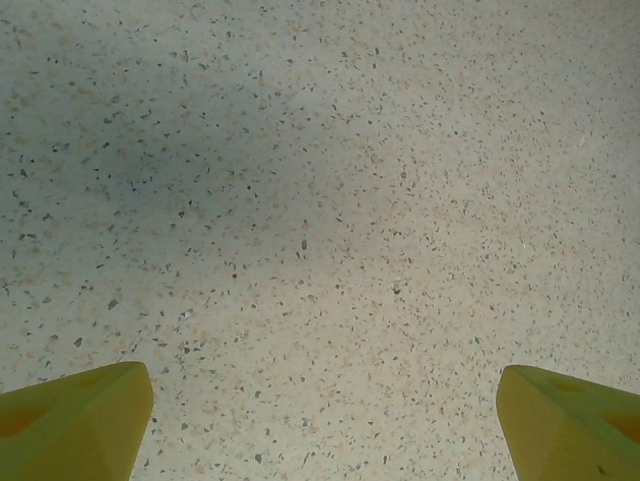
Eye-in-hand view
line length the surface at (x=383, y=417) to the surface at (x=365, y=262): 8.5cm.
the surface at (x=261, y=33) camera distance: 21.9cm.
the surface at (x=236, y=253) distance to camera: 19.3cm.
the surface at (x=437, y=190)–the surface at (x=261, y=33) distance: 14.4cm.
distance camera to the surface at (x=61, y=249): 16.0cm.
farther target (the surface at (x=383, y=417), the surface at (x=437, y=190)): The surface at (x=437, y=190).
